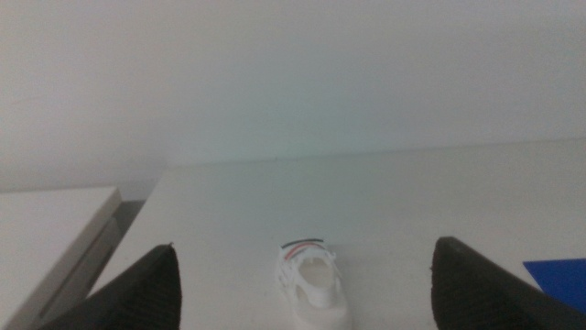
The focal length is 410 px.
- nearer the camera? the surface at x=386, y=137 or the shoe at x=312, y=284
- the shoe at x=312, y=284
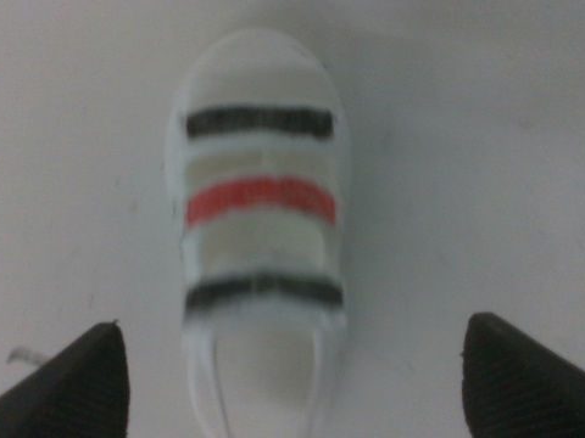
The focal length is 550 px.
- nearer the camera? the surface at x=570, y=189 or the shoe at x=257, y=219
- the shoe at x=257, y=219
